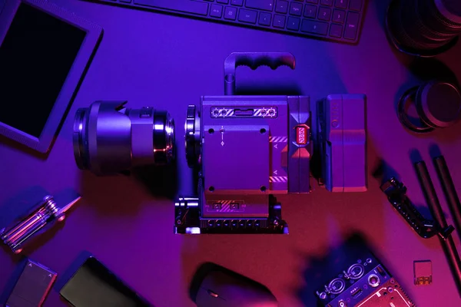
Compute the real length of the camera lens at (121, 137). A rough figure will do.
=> 10 centimetres
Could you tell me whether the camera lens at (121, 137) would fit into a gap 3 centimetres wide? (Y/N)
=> N
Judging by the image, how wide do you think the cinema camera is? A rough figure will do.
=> 18 centimetres
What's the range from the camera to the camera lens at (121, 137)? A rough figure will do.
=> 61 centimetres
